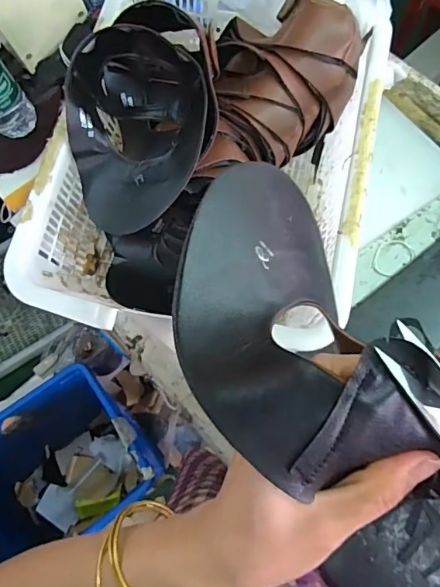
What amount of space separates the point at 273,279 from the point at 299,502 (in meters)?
0.11

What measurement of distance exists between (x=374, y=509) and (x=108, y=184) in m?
0.42

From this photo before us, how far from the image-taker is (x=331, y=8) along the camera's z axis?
0.52 metres

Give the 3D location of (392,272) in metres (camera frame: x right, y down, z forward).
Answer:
(0.229, -0.030, 0.625)

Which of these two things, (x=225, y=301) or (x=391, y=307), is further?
(x=391, y=307)

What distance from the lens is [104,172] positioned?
0.51 m

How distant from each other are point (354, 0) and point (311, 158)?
19.4 cm

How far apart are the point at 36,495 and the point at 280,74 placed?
1106 mm

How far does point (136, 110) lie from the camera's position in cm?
55.3

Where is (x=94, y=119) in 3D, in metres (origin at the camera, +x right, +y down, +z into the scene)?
(-0.139, -0.193, 0.504)

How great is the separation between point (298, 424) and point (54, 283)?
1.321ft

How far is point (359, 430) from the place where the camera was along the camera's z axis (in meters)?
0.18

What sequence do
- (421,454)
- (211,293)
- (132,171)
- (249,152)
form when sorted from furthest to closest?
(249,152) > (132,171) > (211,293) > (421,454)

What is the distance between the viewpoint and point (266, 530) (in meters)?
0.20

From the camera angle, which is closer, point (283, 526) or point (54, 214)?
point (283, 526)

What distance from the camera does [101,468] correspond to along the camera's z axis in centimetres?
115.5

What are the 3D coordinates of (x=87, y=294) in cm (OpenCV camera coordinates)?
(-16.1, -0.1, 57.2)

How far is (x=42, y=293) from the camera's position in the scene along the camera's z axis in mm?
476

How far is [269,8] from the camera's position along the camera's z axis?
21.85 inches

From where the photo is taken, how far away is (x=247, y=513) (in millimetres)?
201

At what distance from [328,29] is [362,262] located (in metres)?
0.29

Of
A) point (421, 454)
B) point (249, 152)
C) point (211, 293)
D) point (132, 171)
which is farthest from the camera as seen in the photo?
point (249, 152)

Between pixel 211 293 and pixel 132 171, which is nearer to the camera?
pixel 211 293
